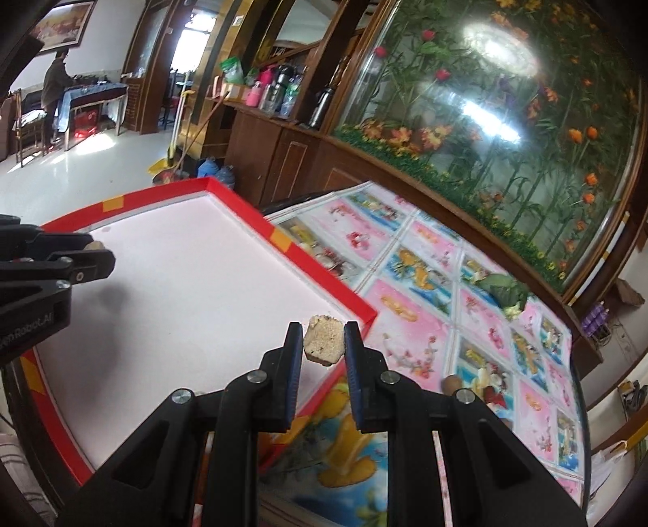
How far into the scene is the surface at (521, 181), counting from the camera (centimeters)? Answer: 95.4 cm
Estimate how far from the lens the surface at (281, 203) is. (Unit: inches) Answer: 14.7 in
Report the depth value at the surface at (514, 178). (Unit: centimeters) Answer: 96.8 cm
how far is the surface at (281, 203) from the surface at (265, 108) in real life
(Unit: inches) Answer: 56.6 in
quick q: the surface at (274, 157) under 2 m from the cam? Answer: yep
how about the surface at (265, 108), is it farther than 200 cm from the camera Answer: nope
